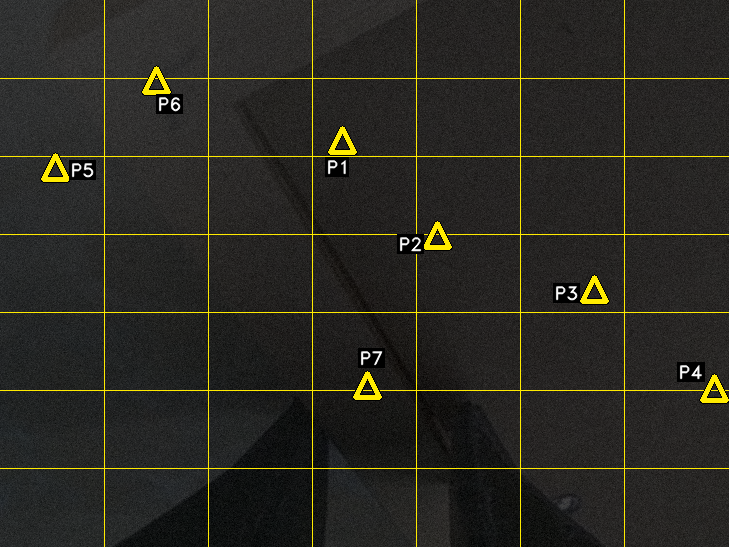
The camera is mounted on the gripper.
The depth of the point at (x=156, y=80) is 10.2 centimeters.
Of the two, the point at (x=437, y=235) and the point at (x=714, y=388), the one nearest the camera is the point at (x=437, y=235).
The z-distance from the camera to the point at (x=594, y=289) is 14.5 centimeters.
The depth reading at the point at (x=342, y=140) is 12.1 centimeters.
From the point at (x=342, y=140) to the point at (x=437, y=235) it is 2.3 centimeters.
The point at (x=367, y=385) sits 13.4 centimeters from the camera.
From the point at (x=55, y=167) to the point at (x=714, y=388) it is 13.0 centimeters.
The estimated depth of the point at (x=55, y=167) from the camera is 12.1 centimeters.
